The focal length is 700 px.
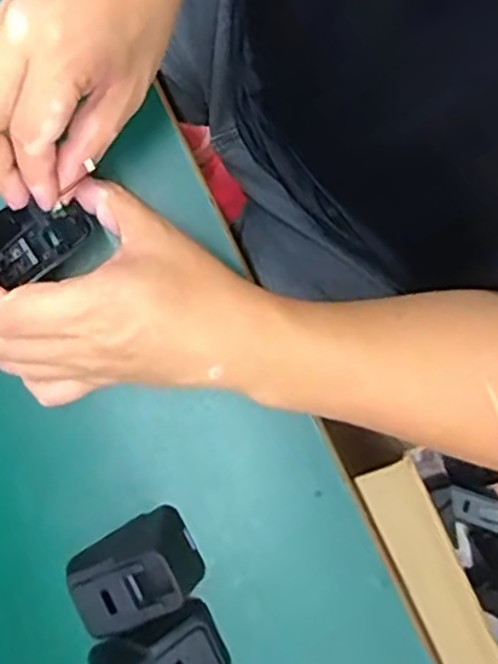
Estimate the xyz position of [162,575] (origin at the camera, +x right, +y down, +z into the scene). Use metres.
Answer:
(-0.046, 0.115, 0.386)

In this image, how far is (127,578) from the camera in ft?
1.26

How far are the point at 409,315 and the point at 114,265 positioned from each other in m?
0.16

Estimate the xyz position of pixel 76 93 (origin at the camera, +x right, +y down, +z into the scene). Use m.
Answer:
(-0.078, -0.108, 0.296)

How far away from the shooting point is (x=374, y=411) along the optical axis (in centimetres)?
38.9

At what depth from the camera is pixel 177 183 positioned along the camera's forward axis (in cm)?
41.5

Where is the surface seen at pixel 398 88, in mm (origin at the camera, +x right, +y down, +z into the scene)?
(76, -125, 350)

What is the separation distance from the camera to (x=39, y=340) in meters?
0.34

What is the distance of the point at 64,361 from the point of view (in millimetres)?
353

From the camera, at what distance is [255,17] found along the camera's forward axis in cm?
45.8

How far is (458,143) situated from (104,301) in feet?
0.60

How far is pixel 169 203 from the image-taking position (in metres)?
0.42

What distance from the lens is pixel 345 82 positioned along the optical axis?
1.294 feet

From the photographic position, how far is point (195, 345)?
36.5 cm

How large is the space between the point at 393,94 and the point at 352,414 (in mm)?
167

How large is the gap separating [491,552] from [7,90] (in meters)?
0.77
